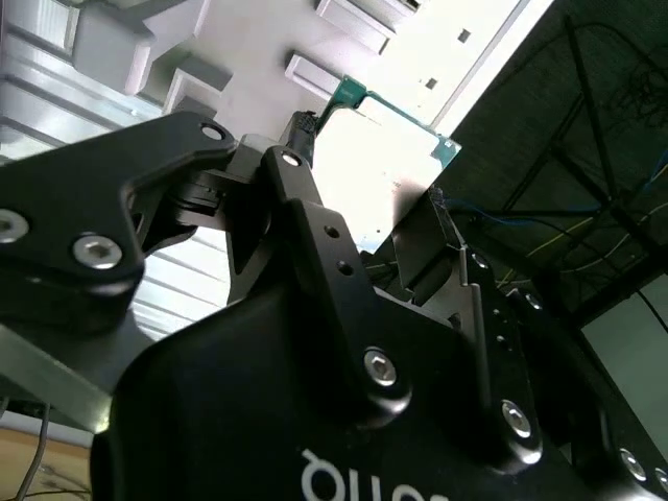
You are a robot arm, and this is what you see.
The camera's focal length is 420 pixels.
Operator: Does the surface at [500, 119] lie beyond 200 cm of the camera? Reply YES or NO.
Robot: NO.
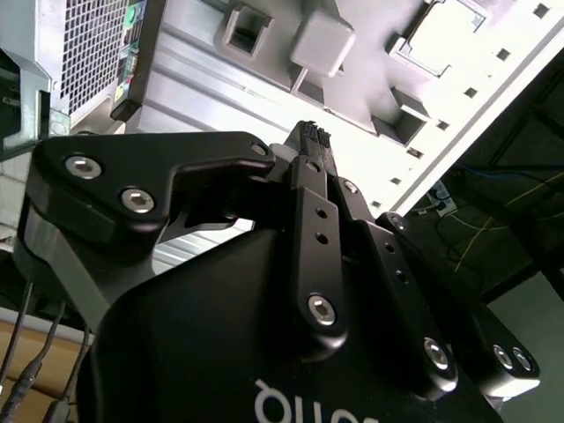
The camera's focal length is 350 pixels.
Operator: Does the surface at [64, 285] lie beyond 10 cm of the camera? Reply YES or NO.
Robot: NO.
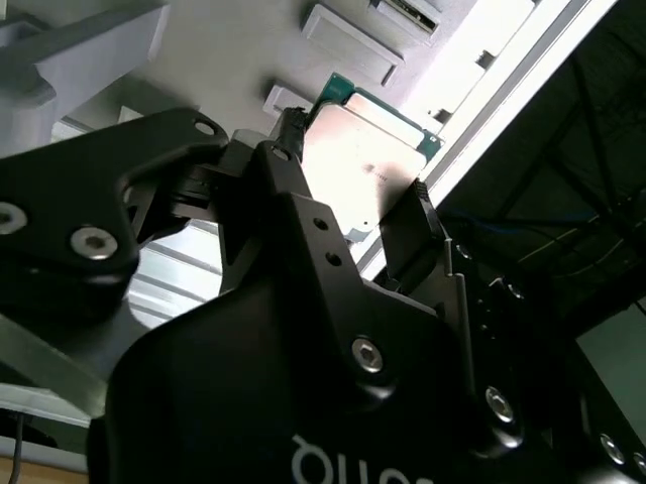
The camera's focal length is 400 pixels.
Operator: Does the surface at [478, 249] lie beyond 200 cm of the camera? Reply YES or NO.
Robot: NO.
